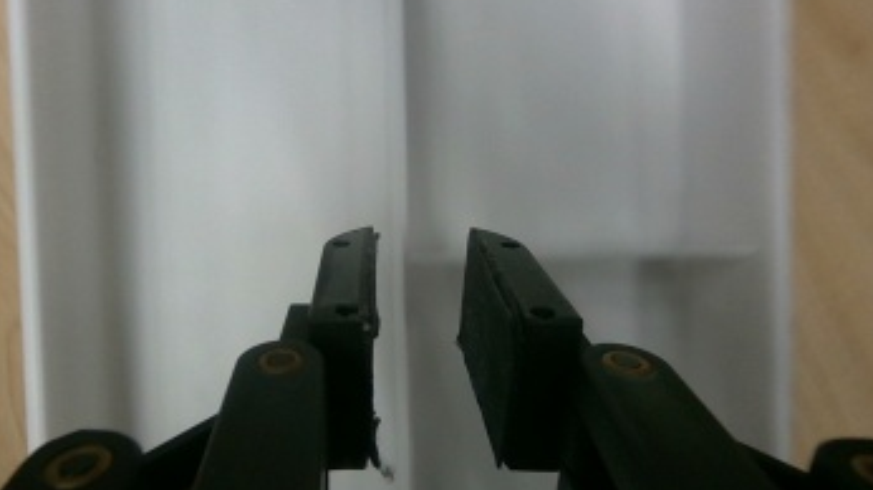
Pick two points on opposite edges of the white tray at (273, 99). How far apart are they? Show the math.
Actual size ~ 19.5 cm
Edges: (21, 252), (785, 252)
Apparent size = 785 - 21 = 764 px
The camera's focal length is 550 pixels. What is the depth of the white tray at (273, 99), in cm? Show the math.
Depth = focal length * actual size / apparent size = 550 * 19.5 / 764 = 14.0 cm
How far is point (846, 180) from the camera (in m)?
0.142
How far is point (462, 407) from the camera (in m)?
0.139
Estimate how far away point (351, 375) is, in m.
0.077
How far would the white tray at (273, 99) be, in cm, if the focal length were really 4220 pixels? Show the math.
Depth = focal length * actual size / apparent size = 4220 * 19.5 / 764 = 107.7 cm
